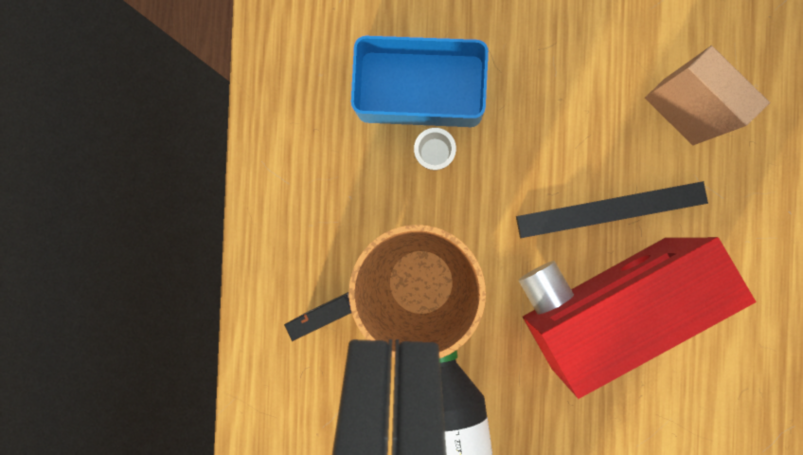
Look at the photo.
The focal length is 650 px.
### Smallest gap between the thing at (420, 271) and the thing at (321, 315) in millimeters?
6 millimetres

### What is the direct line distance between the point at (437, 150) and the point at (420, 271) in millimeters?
111 millimetres

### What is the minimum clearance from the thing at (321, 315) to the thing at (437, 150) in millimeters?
123 millimetres

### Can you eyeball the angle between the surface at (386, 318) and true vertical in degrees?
10 degrees

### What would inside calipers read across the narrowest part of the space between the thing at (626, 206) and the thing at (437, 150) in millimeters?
76 millimetres

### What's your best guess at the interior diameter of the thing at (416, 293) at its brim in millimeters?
90 millimetres

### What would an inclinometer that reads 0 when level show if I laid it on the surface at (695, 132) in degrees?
90 degrees

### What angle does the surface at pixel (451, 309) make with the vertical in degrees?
15 degrees

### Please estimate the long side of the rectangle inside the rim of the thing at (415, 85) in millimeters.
109 millimetres

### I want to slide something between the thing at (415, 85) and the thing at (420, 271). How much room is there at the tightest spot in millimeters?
99 millimetres

